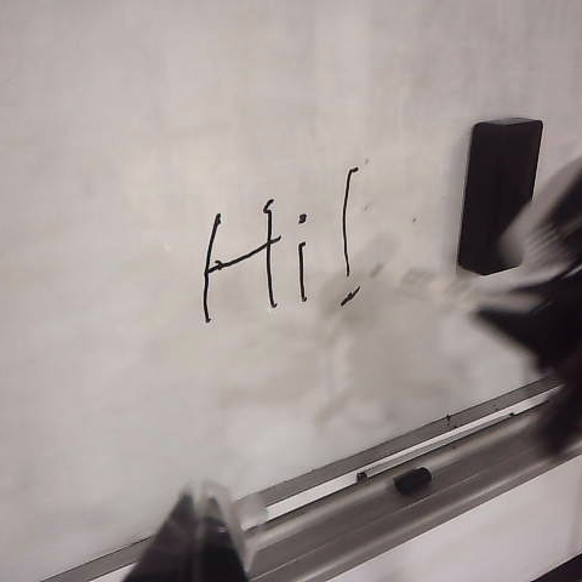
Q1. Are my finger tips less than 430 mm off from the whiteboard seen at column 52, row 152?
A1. yes

